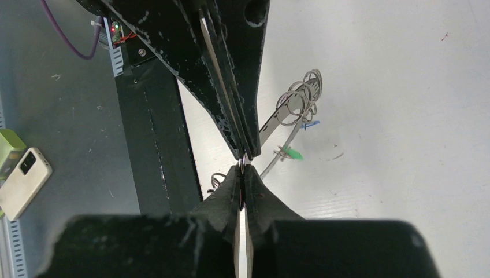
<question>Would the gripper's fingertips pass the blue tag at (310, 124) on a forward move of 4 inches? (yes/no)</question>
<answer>No.</answer>
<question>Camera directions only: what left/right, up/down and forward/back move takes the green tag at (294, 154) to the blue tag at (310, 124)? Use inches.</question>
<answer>0.9 inches to the right / 1.8 inches up / 0.2 inches back.</answer>
